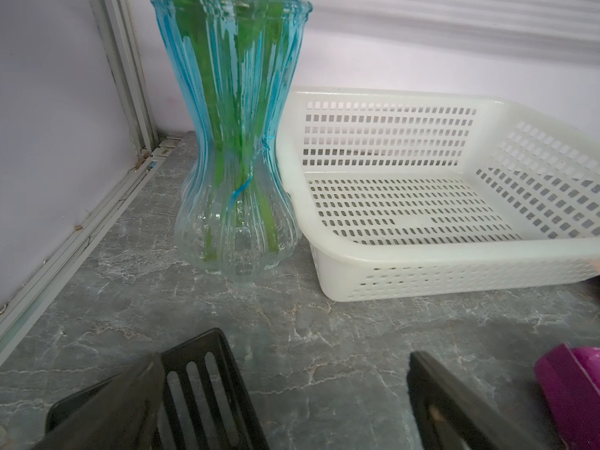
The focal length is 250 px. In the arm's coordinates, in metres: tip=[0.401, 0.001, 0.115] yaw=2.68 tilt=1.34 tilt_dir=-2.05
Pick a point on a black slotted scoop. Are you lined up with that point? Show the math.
Black slotted scoop: pixel (179, 400)
Where the gripper would land, going straight down: (269, 438)
Offset right in the image ~ -0.056 m
Offset up in the image ~ 0.012 m
Image right, in the arm's axes = (cos(yaw), sin(yaw)) = (cos(2.68), sin(2.68)) = (-0.895, 0.445)
Image up, in the arm's axes = (-sin(yaw), cos(yaw)) = (-0.445, -0.895)
Move = offset right * image right + offset up * image up = -0.056 * (-0.895, 0.445) + 0.012 * (-0.445, -0.895) = (0.045, -0.036) m
New position = tip + move = (0.401, 0.001) + (0.045, -0.036) = (0.446, -0.035) m
Distance to move = sqrt(0.045**2 + (-0.036)**2) = 0.058 m
Lined up (within 0.02 m)? 0.058 >= 0.02, so no
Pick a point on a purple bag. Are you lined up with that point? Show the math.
Purple bag: pixel (577, 380)
Where the gripper would land, going straight down: (269, 438)
Offset right in the image ~ 0.183 m
Offset up in the image ~ 0.018 m
Image right, in the arm's axes = (cos(yaw), sin(yaw)) = (cos(2.68), sin(2.68)) = (-0.895, 0.445)
Image up, in the arm's axes = (-sin(yaw), cos(yaw)) = (-0.445, -0.895)
Move = offset right * image right + offset up * image up = 0.183 * (-0.895, 0.445) + 0.018 * (-0.445, -0.895) = (-0.172, 0.065) m
New position = tip + move = (0.401, 0.001) + (-0.172, 0.065) = (0.229, 0.066) m
Distance to move = sqrt((-0.172)**2 + 0.065**2) = 0.184 m
Lined up (within 0.02 m)? 0.184 >= 0.02, so no
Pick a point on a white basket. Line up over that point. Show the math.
White basket: pixel (444, 192)
Where the gripper would land, going straight down: (269, 438)
Offset right in the image ~ 0.249 m
Offset up in the image ~ 0.274 m
Image right, in the arm's axes = (cos(yaw), sin(yaw)) = (cos(2.68), sin(2.68)) = (-0.895, 0.445)
Image up, in the arm's axes = (-sin(yaw), cos(yaw)) = (-0.445, -0.895)
Move = offset right * image right + offset up * image up = 0.249 * (-0.895, 0.445) + 0.274 * (-0.445, -0.895) = (-0.345, -0.134) m
New position = tip + move = (0.401, 0.001) + (-0.345, -0.134) = (0.056, -0.133) m
Distance to move = sqrt((-0.345)**2 + (-0.134)**2) = 0.370 m
Lined up before the move (within 0.02 m)? 0.370 >= 0.02, so no
